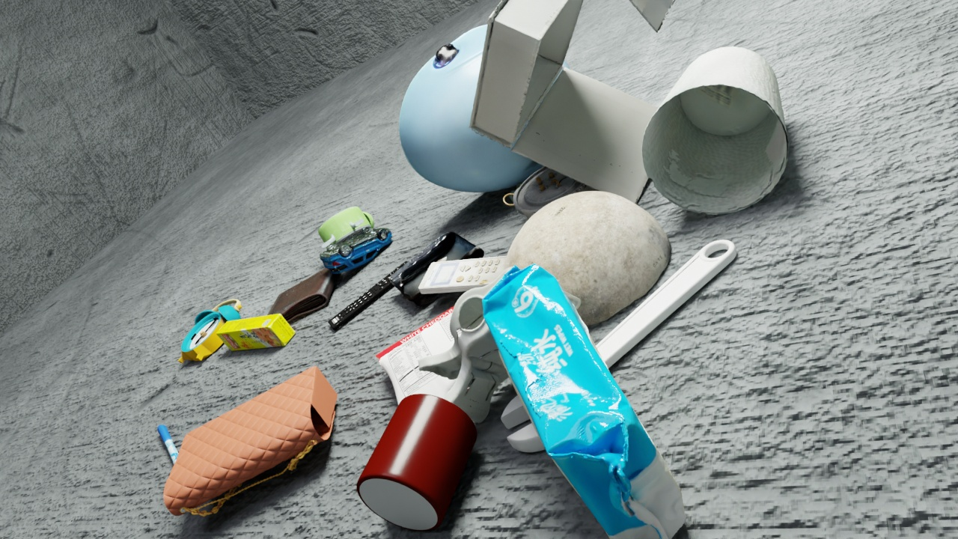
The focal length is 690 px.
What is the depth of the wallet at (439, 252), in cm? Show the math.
Edges: (403, 296), (465, 238)
True size ≈ 11.0 cm
Apparent size = √((465 − 403)² + (296 − 238)²) = 85 px
Distance = focal length × true size ÷ apparent size = 690 × 11.0 ÷ 85 = 89.3 cm
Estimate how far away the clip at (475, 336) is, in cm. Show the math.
Edges: (519, 267), (440, 397)
True size ≈ 13.4 cm
Apparent size = √((519 − 440)² + (397 − 267)²) = 152 px
Distance = focal length × true size ÷ apparent size = 690 × 13.4 ÷ 152 = 60.8 cm
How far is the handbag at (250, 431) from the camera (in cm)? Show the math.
Edges: (163, 495), (335, 390)
True size ≈ 21.5 cm
Apparent size = √((335 − 163)² + (495 − 390)²) = 202 px
Distance = focal length × true size ÷ apparent size = 690 × 21.5 ÷ 202 = 73.4 cm
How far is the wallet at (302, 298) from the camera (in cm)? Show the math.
Edges: (269, 313), (334, 276)
True size ≈ 11.7 cm
Apparent size = √((334 − 269)² + (313 − 276)²) = 75 px
Distance = focal length × true size ÷ apparent size = 690 × 11.7 ÷ 75 = 107.6 cm
